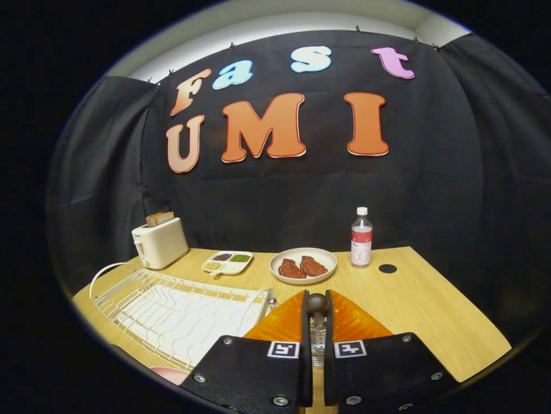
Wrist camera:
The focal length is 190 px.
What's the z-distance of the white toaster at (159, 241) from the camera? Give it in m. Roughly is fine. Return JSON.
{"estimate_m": 0.55}
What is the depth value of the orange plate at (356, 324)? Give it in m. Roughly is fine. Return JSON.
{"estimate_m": 0.08}
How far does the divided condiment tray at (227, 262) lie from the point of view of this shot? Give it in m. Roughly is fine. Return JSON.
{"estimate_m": 0.59}
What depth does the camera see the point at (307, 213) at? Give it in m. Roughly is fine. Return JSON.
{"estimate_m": 0.66}
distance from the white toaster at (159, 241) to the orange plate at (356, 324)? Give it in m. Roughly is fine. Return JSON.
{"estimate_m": 0.65}
